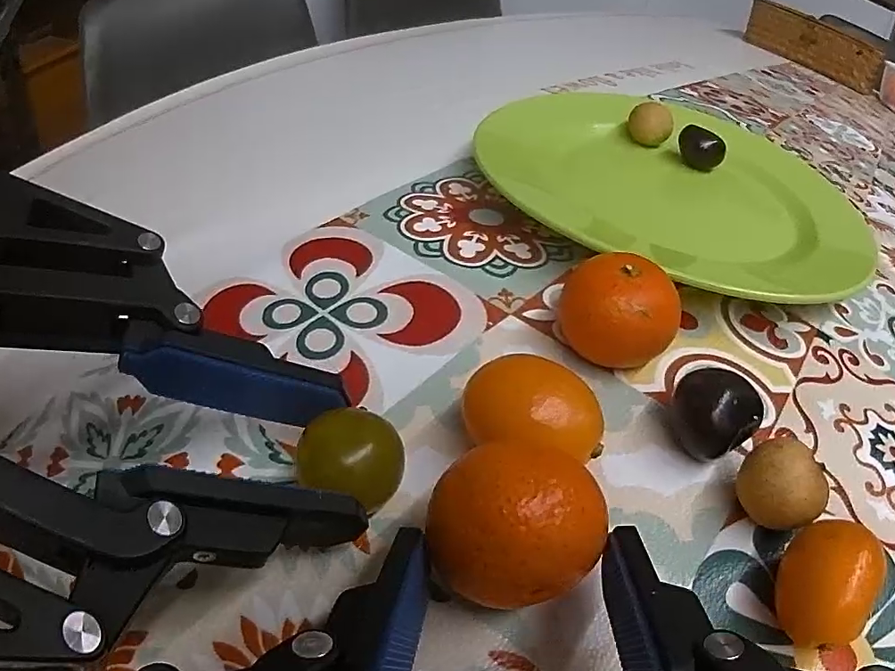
- Ignore everything else; how wide is the small orange fruit at pixel <516, 526>? I need it in metres.
- 0.037 m.
- Measure the straight-line distance from the small orange fruit at pixel <516, 526> to the round green plate at pixel <764, 228>. I need it in metres.
- 0.229 m.
